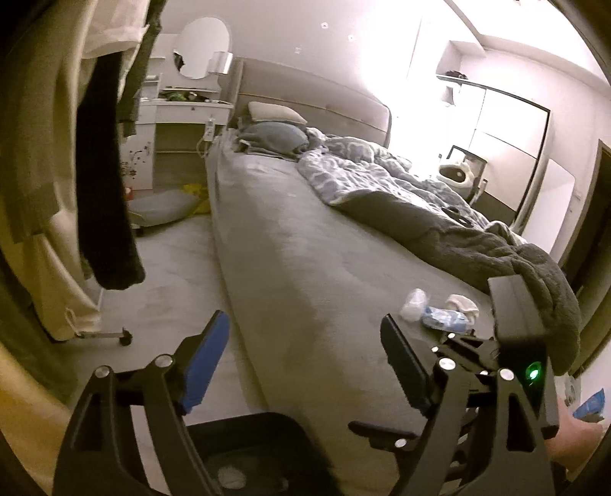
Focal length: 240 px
If you stretched a string from the spot at pixel (468, 272) straight to the spot at pixel (351, 70), how long would it be? Tell me briefly.

approx 2.06 m

How far from the camera would you say the spot at pixel (375, 111) is? Tell me briefly.

About 1.83 m from the camera.

Camera-to-spot at pixel (223, 298) range? Tell me briefly.

About 0.83 m.

How far does the spot at pixel (444, 351) lie from the point of view of this shot? Tell me briefly.

That's 0.18 m.

Out of the spot at pixel (468, 272) and the spot at pixel (468, 206), which is closer in? Tell me briefly.

Closer: the spot at pixel (468, 272)

Please tell me the depth of the spot at pixel (353, 62) as seen from the camera. Tell me briefly.

About 1.59 m.

